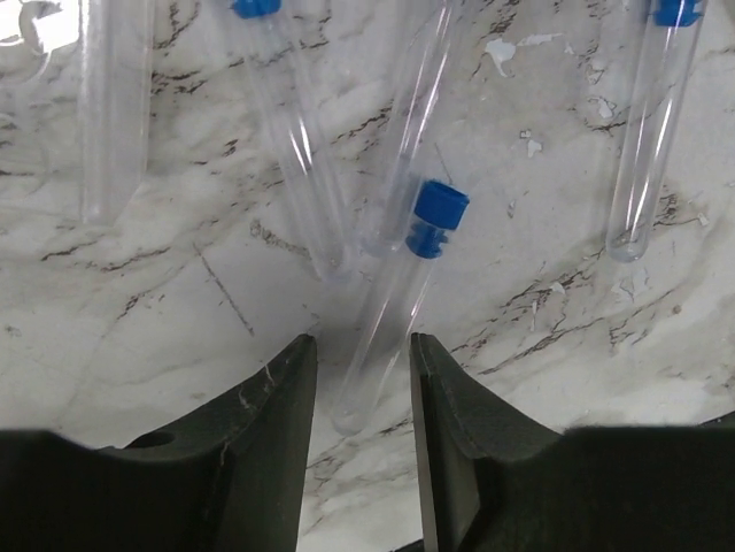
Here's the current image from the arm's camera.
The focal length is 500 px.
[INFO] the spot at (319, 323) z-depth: 150 mm
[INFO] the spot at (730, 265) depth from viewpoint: 173 mm
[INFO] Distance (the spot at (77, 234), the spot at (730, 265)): 209 mm
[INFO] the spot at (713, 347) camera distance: 191 mm
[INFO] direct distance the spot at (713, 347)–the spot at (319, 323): 159 mm
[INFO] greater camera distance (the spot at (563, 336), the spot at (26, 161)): The spot at (563, 336)
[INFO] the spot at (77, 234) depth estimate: 125 mm
